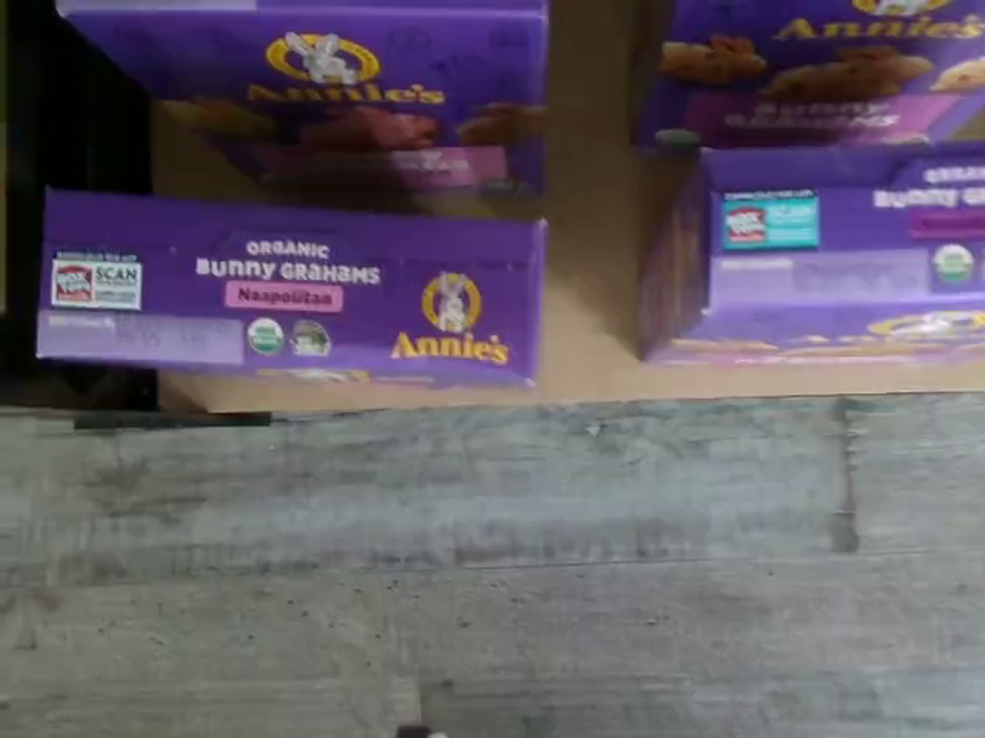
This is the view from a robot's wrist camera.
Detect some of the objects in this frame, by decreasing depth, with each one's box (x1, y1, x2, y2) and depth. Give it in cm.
- brown cardboard sheet: [155, 0, 985, 412], 45.0 cm
- purple cracker box: [637, 0, 985, 148], 35.1 cm
- purple cracker box: [58, 0, 548, 194], 31.6 cm
- purple cracker box: [37, 191, 546, 386], 25.0 cm
- purple cracker box: [640, 143, 985, 364], 24.5 cm

